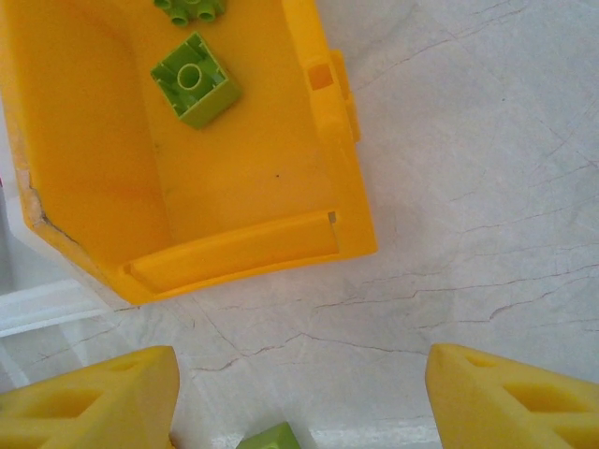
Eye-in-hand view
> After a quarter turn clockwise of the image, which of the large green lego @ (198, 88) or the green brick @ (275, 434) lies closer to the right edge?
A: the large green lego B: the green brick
A
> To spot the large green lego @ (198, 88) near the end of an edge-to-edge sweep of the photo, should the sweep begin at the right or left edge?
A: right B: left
A
